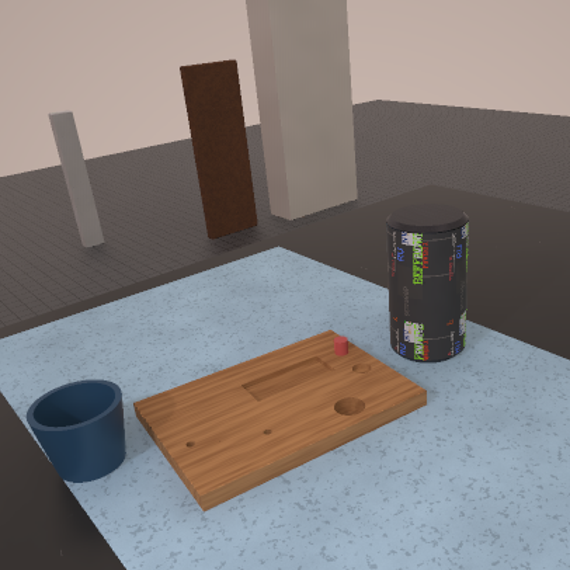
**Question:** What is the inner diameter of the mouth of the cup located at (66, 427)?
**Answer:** 2.1 inches

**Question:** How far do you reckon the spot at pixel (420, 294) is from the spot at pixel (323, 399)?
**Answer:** 4.5 inches

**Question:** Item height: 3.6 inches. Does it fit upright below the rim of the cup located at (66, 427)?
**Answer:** no

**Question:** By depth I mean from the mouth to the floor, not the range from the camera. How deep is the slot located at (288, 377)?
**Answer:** 0.2 inches

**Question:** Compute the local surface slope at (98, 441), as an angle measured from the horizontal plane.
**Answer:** 81°

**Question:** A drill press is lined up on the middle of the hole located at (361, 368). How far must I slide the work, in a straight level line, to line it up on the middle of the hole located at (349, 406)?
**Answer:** 2.1 inches

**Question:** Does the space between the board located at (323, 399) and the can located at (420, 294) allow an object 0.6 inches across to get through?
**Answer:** yes

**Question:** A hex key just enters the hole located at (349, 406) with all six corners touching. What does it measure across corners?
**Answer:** 0.9 inches

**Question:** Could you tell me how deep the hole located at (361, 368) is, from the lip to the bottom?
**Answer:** 0.2 inches

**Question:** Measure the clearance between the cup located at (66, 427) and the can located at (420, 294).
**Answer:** 8.9 inches

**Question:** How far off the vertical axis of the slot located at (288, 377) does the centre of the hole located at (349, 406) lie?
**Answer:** 2.6 inches

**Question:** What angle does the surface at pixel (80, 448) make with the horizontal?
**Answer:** 81°

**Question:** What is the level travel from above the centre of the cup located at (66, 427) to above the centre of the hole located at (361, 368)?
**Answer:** 8.4 inches

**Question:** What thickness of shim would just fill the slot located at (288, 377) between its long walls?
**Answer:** 1.2 inches

